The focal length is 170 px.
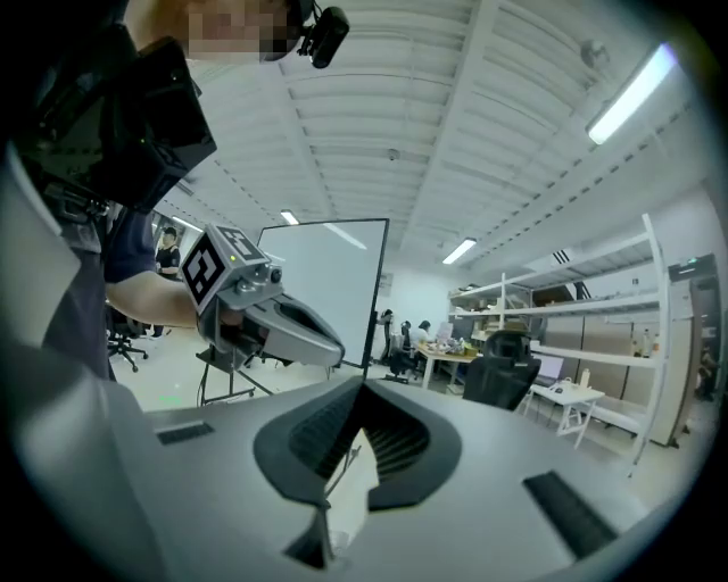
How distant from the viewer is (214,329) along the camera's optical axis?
0.138 meters

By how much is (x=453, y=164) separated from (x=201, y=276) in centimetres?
235.9

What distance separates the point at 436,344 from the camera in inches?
99.66

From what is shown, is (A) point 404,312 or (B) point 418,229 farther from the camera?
(A) point 404,312

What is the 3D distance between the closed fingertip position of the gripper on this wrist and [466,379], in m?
0.887

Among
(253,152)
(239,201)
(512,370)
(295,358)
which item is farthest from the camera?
(239,201)

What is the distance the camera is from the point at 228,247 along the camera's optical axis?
142 mm

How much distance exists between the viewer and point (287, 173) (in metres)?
2.208

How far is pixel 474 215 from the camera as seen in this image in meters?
2.346

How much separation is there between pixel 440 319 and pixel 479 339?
139.0cm

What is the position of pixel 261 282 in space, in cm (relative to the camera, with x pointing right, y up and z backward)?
(-11.4, 0.6, -17.8)

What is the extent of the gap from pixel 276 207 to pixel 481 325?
180.87 inches

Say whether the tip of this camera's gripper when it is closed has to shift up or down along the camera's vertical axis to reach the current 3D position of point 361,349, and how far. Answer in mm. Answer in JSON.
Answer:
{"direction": "down", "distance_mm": 286}

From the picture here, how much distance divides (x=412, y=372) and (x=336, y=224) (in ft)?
10.589

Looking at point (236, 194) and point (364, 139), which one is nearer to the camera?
point (364, 139)

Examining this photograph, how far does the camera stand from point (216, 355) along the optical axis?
158mm

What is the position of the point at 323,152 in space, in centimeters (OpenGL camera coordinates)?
(-47.5, 167.4, -178.0)

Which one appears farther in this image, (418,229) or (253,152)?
(418,229)

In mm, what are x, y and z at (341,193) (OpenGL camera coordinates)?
(-329, 1536, -2587)

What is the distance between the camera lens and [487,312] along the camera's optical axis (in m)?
2.396

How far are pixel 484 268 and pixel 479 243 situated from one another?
2.776ft

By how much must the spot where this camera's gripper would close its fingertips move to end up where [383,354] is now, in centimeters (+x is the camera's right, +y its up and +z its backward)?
(35.4, -99.9, -250.1)

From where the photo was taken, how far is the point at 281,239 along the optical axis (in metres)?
1.314

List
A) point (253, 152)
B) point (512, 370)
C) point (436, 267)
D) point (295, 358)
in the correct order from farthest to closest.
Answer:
point (436, 267) > point (253, 152) > point (512, 370) > point (295, 358)

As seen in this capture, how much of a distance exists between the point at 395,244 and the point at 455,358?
9.684ft

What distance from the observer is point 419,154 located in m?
1.586

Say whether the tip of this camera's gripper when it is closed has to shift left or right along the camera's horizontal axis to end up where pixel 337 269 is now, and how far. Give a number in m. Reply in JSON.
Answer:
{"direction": "left", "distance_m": 0.148}
